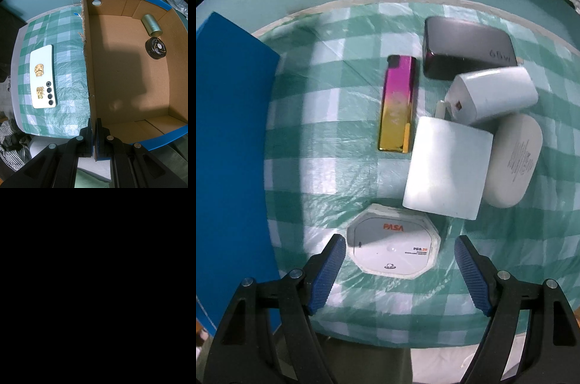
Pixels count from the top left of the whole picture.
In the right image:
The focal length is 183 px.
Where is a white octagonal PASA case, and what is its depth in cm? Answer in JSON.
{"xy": [394, 245], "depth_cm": 12.4}
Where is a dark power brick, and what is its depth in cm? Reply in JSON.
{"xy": [468, 44], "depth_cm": 8.4}
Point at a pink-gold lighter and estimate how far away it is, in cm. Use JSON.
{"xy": [398, 103], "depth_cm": 12.1}
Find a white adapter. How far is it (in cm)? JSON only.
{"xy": [493, 93], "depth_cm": 8.0}
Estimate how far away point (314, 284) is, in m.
0.065
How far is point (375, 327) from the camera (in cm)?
16.1
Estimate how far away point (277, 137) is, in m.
0.138
